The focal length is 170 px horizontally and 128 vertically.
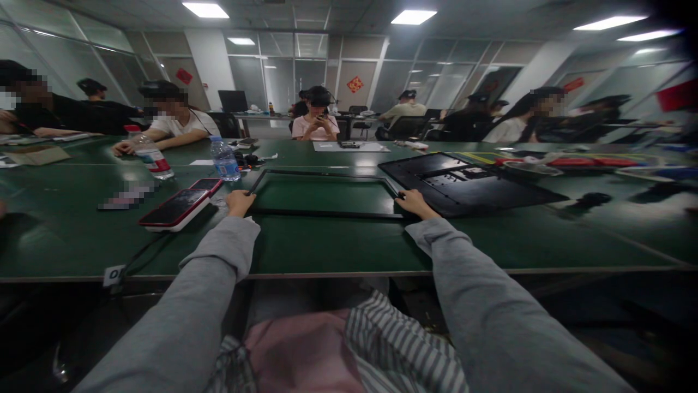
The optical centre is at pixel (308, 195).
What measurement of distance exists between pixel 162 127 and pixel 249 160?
1016 millimetres

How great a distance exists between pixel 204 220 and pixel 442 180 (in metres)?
0.807

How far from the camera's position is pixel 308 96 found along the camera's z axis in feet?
4.543

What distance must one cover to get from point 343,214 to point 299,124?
1.451 m

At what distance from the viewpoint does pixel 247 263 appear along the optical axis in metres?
0.300

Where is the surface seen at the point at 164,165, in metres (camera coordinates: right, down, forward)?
(-0.555, -0.154, 0.650)

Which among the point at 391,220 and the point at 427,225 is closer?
the point at 427,225

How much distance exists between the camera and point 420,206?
43.7cm

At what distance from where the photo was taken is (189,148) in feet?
3.728

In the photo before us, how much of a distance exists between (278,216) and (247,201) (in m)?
0.094

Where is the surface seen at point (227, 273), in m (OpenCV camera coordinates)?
(-0.125, 0.161, 0.264)

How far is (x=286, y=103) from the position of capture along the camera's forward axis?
682.2 cm

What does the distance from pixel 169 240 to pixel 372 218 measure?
1.545ft

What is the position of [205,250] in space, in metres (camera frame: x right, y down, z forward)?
(-0.165, 0.116, 0.272)

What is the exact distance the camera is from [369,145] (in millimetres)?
1172

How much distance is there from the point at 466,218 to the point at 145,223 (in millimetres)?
785

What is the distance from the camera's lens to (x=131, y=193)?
1.571ft

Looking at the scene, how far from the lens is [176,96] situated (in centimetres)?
116.0

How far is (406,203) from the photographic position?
0.464 metres
